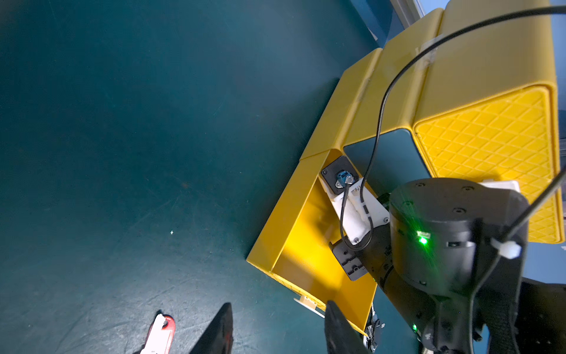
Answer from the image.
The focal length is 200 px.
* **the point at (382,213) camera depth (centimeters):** 21
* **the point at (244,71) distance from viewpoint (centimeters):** 25
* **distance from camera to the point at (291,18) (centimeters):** 29
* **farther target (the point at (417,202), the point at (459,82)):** point at (459,82)
